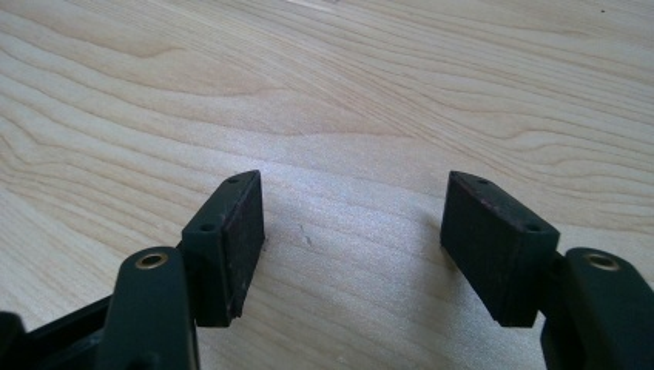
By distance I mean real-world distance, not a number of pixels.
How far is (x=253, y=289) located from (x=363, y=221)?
0.137ft

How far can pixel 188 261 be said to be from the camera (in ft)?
0.217

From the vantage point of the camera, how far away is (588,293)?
0.181 feet

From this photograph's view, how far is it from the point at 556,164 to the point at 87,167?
0.177 metres

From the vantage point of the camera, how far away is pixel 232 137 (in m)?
0.131

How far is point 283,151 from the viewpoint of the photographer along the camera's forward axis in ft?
0.420

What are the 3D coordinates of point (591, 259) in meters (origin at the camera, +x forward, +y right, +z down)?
(0.064, 0.051, 0.014)

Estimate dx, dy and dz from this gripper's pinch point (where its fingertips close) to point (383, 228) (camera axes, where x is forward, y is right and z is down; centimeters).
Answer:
(0.1, 1.0, 0.8)

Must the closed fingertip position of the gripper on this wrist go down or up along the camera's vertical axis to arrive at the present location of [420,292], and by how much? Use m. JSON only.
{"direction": "down", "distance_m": 0.027}

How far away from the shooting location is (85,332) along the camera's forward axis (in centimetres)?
6.3

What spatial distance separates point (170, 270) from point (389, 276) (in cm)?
6.7

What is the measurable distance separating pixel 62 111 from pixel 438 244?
0.156 m

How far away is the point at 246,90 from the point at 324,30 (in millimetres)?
52

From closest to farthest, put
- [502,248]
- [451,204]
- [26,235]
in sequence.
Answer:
[502,248] < [451,204] < [26,235]

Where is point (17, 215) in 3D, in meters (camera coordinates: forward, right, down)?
(0.116, -0.107, 0.011)

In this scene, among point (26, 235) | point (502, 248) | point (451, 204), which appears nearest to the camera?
point (502, 248)

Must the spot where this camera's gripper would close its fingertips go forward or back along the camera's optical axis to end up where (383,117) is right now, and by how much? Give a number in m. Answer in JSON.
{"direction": "forward", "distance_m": 0.024}

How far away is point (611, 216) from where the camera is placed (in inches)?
4.60

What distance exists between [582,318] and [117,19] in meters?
0.210

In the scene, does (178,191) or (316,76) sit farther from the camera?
(316,76)

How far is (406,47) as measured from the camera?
0.156 m

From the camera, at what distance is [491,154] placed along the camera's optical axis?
0.128 m

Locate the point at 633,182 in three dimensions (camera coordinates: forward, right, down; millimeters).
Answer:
(123, 114, -1)

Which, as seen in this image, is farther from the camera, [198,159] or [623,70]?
[623,70]

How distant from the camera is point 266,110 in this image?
13.8cm

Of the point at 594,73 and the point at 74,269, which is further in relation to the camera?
the point at 594,73

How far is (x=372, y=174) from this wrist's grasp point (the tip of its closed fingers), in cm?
1.7
